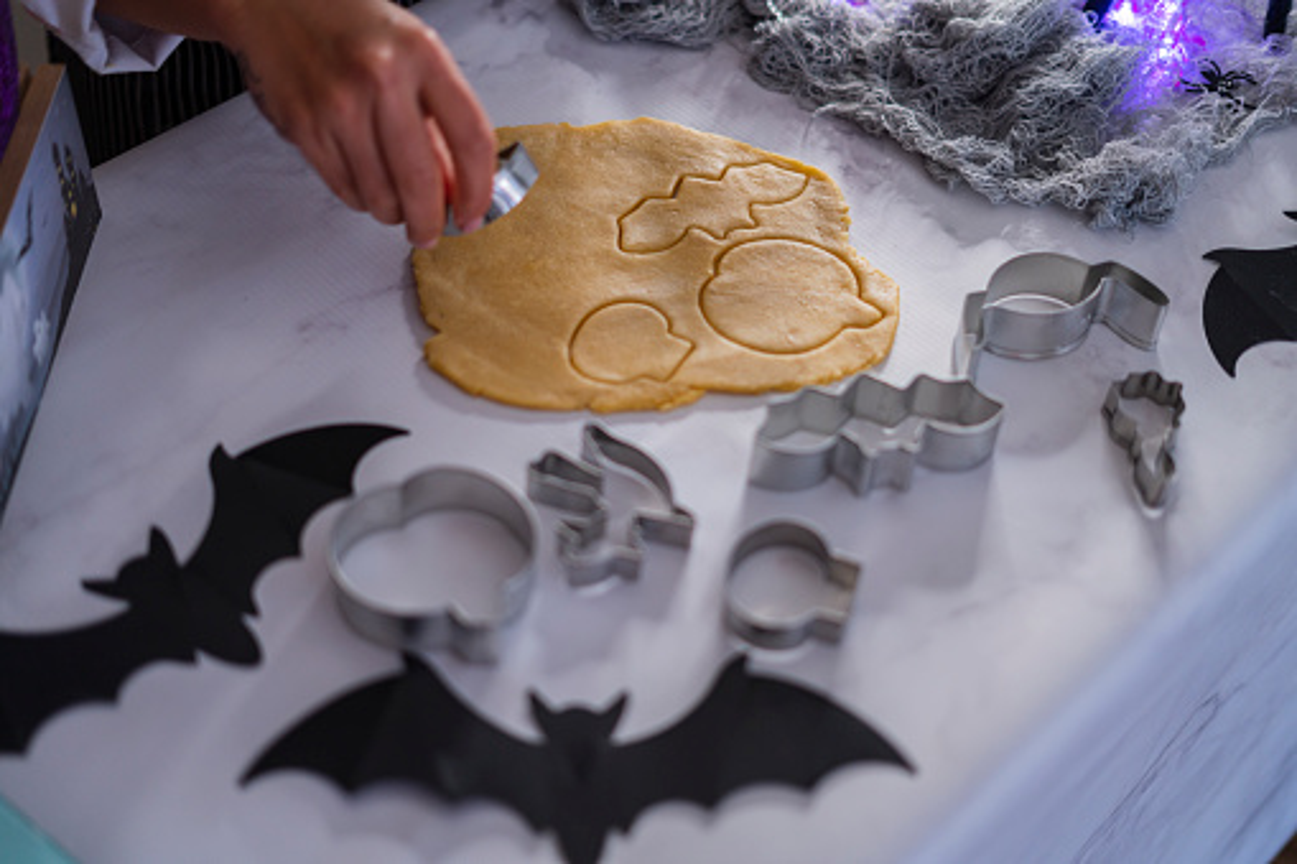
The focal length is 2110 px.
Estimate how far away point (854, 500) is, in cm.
74.5
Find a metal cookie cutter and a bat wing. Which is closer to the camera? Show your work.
Metal cookie cutter: pixel (895, 421), depth: about 77.3 cm
Bat wing: pixel (416, 745), depth: about 66.5 cm
Depths: 66.5 < 77.3
Answer: bat wing
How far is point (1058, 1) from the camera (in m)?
0.917
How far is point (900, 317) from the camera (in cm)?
81.1
